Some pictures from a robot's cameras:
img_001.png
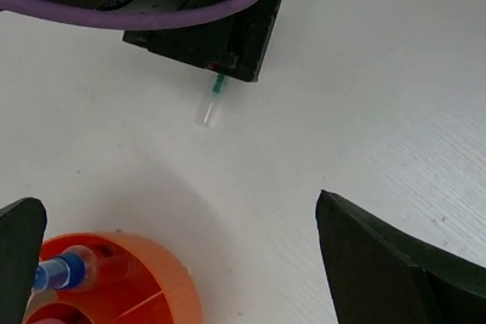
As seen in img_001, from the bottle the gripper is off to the right.
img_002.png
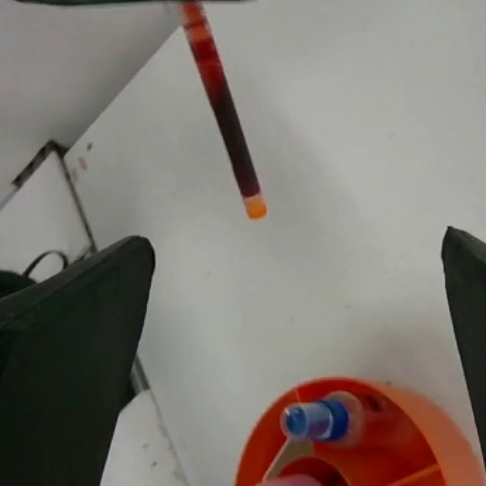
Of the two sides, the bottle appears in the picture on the right.
